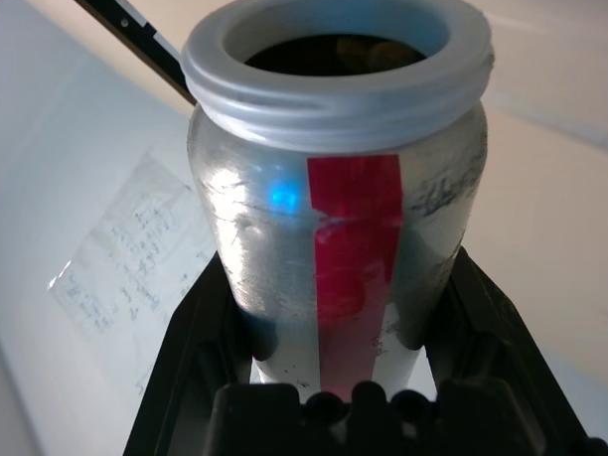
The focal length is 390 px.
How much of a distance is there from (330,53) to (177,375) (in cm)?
6.9

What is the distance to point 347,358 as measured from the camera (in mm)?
83

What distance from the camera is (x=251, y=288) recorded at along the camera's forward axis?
75mm

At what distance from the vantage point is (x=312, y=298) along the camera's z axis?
6.9cm

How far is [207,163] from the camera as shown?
0.203 feet

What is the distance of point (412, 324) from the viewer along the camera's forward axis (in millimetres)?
82

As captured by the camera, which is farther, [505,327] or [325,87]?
[505,327]

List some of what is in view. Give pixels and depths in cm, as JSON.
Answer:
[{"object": "bottle", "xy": [336, 185], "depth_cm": 5.4}]

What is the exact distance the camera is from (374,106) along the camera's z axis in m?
0.048

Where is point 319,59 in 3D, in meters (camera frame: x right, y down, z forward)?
(0.003, -0.034, 0.078)

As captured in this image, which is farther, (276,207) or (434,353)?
(434,353)

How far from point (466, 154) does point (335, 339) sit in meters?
0.042

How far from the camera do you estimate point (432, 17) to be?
0.209 feet

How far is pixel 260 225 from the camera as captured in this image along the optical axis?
2.40 inches

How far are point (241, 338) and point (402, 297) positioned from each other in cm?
4.1

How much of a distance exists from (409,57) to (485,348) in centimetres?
5.9

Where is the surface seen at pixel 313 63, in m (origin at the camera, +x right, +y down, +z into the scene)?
(0.002, -0.033, 0.079)
